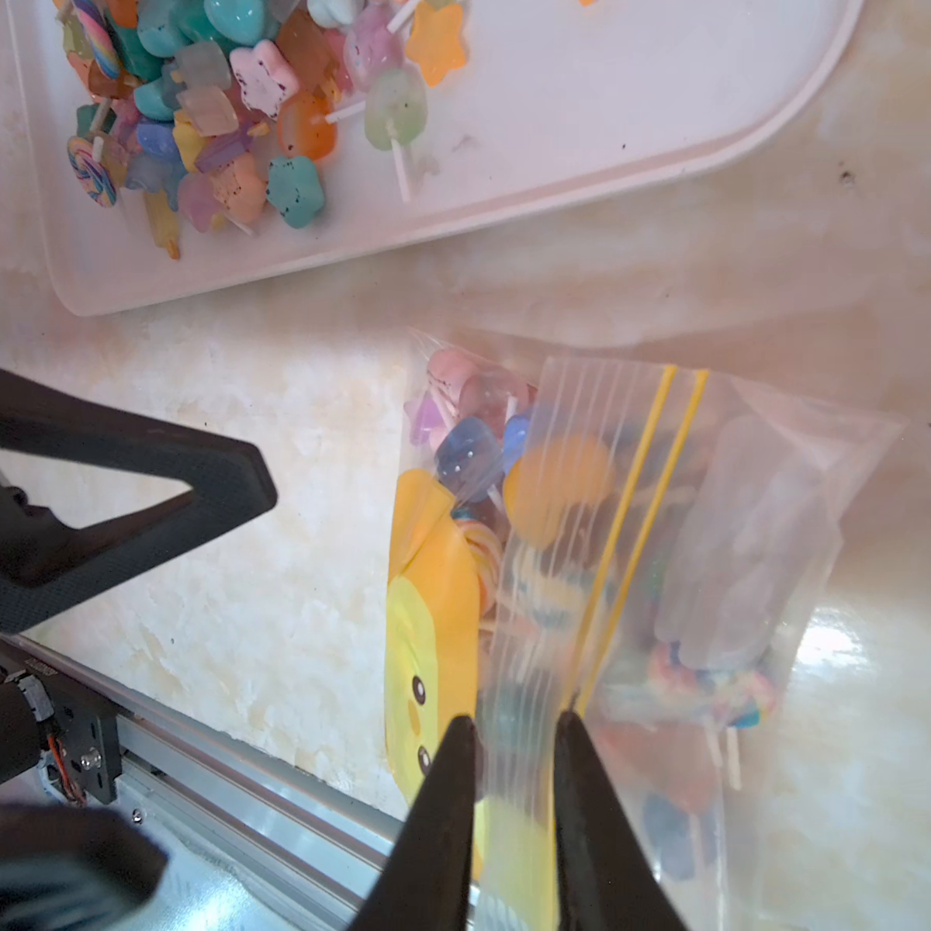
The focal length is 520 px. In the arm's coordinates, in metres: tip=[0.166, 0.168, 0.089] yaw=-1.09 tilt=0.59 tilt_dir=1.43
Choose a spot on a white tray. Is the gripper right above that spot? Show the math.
White tray: at (621, 95)
Going straight down, the gripper lands at: (633, 591)
Gap right in the image: about -0.007 m
Gap up in the image: about 0.134 m
Image right, in the arm's axes = (cos(yaw), sin(yaw)) = (cos(-1.09), sin(-1.09)) = (0.462, -0.887)
Image up, in the arm's axes = (-sin(yaw), cos(yaw)) = (0.887, 0.462)
Move = gap right * image right + gap up * image up = -0.007 * (0.462, -0.887) + 0.134 * (0.887, 0.462) = (0.116, 0.068) m
Goal = tip + move = (0.166, 0.168) + (0.116, 0.068) = (0.282, 0.236) m
Length of the move = sqrt(0.116^2 + 0.068^2) = 0.134 m
Lined up (within 0.02 m)? 0.134 >= 0.02, so no
